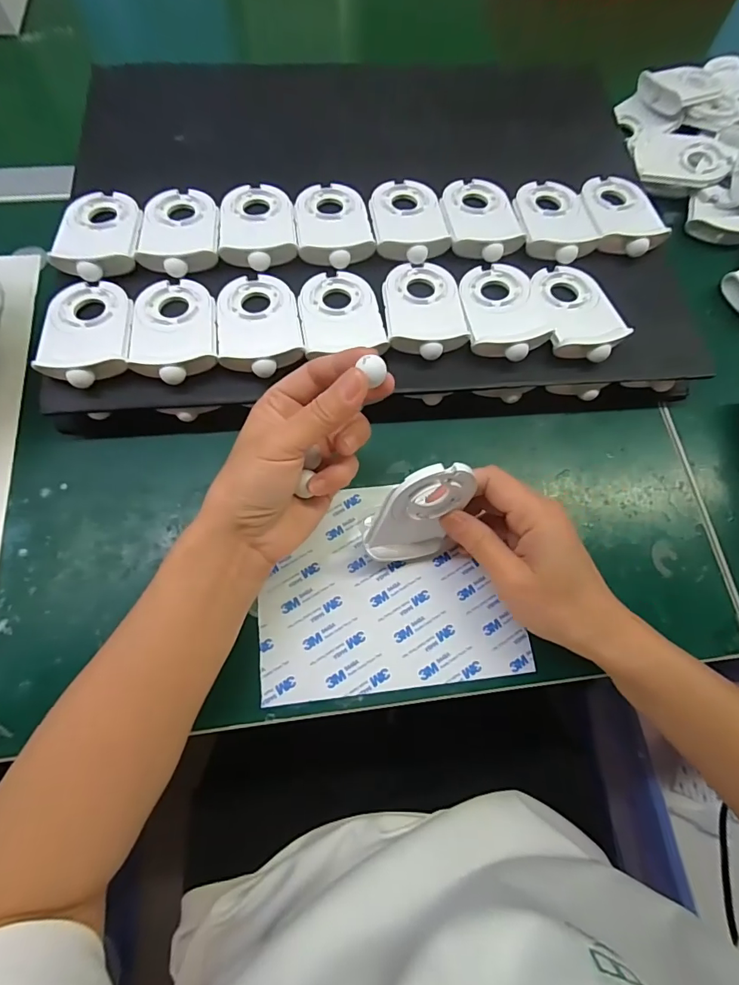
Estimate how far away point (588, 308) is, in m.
0.336
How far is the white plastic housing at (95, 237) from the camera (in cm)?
34.0
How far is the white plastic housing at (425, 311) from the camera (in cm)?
33.7
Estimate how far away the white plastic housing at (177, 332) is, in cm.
32.1
